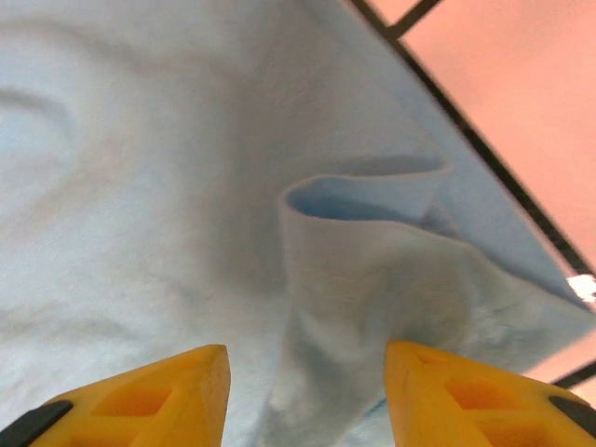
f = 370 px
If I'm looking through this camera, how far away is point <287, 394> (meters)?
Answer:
About 0.114 meters.
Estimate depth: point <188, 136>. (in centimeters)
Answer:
About 11.3 centimeters.
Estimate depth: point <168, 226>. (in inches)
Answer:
About 4.7 inches.
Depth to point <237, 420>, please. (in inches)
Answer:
About 4.8 inches.
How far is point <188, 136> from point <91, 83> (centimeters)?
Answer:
About 3.9 centimeters.
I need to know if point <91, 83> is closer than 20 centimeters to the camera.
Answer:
Yes.
